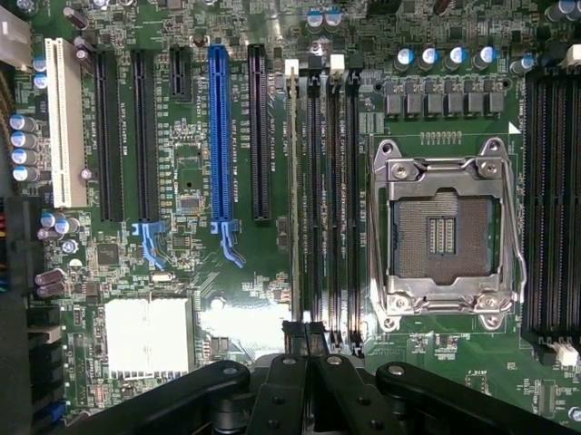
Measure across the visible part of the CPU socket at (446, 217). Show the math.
True size: about 8.3 cm
Endpoints: (446, 158), (447, 314)
Size in the image = sqrt((447 - 446)^2 + (314 - 158)^2) = 156 px
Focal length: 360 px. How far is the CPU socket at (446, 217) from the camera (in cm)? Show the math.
Depth = focal length * true size / size in the image = 360 * 8.3 / 156 = 19.2 cm
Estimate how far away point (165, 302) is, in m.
0.194
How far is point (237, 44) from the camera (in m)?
0.190
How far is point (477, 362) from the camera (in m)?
0.195
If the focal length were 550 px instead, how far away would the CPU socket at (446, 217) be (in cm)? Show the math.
Depth = focal length * true size / size in the image = 550 * 8.3 / 156 = 29.3 cm
